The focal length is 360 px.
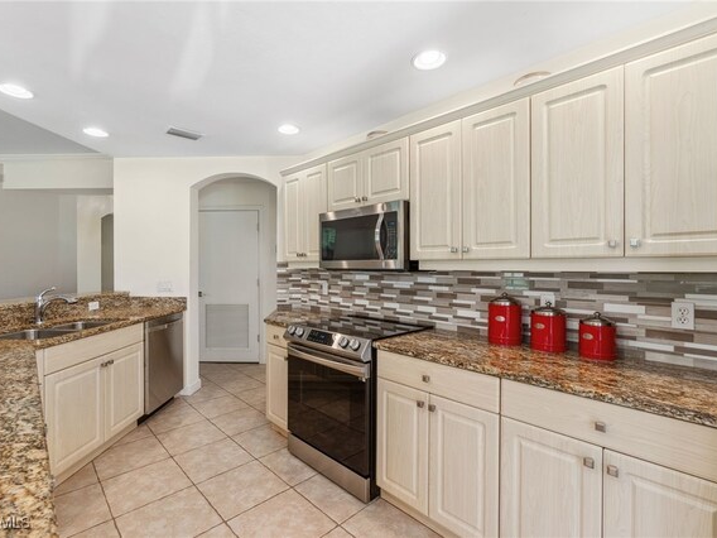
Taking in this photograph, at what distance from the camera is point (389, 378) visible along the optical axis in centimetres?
192

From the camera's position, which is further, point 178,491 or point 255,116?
point 255,116

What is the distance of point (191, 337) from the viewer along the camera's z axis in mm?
3529

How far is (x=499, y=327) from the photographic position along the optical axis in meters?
1.95

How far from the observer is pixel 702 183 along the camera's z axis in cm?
131

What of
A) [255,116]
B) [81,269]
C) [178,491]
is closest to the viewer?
[178,491]

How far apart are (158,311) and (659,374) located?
3.46 m

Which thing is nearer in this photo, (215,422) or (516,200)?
(516,200)

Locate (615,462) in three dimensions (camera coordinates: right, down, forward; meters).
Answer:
(0.86, 0.65, 1.23)

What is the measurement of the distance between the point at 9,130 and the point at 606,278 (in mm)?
4774

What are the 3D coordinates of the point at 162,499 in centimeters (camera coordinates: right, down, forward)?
(-112, 130, 199)

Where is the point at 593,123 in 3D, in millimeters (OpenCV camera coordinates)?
(981, -610, 1529)

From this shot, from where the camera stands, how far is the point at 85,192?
4202 mm

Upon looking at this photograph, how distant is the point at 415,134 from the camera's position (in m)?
2.17

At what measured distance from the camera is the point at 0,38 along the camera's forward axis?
1570 millimetres

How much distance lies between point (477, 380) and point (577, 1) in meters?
1.61

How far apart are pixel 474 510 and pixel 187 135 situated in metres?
3.10

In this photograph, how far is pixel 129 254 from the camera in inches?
135

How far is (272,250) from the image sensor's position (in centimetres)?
455

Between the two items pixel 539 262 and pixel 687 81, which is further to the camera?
pixel 539 262

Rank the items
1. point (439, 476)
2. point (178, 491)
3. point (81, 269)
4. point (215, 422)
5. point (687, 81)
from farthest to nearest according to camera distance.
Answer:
point (81, 269)
point (215, 422)
point (178, 491)
point (439, 476)
point (687, 81)

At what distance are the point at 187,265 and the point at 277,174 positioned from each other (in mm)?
1242

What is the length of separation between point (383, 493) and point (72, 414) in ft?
6.39
